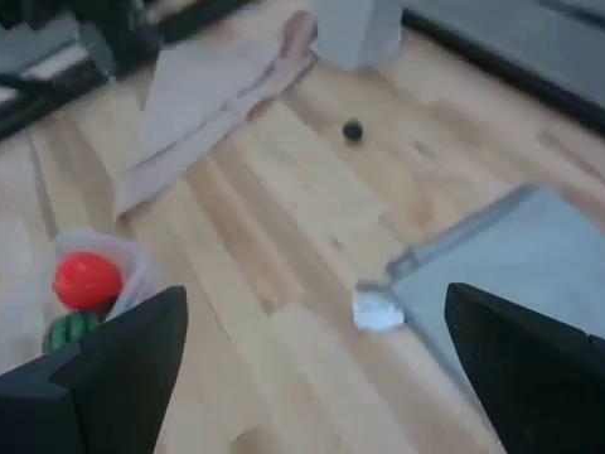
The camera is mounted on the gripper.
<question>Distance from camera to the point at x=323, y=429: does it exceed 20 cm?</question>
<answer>yes</answer>
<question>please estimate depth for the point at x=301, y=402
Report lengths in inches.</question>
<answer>14.4 in</answer>
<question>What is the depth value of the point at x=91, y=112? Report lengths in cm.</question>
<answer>67.2 cm</answer>
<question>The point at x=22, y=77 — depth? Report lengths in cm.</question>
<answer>64.8 cm</answer>
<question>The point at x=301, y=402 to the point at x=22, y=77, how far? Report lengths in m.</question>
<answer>0.679 m</answer>
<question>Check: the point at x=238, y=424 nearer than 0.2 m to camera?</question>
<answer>no</answer>
